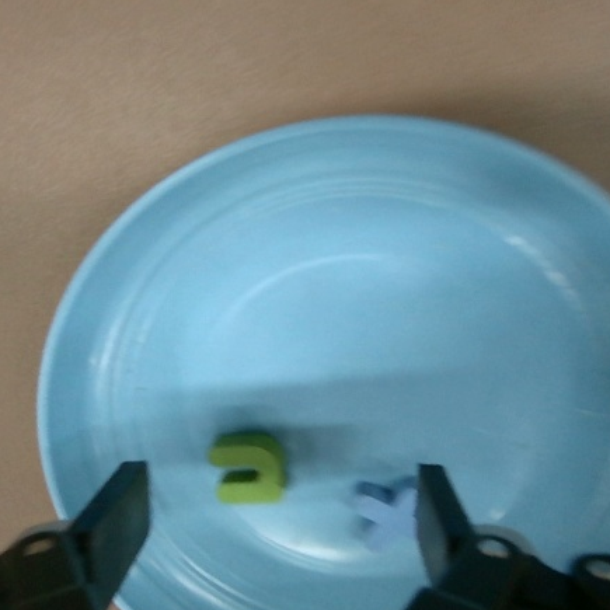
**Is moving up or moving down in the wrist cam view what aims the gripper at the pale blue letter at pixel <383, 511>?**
Down

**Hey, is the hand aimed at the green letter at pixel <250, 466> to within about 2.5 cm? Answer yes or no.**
Yes

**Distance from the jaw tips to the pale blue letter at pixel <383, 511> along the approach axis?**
1.7 cm

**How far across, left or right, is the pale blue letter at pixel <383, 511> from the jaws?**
Right by 3.3 cm

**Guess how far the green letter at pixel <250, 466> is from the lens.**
18.0 cm

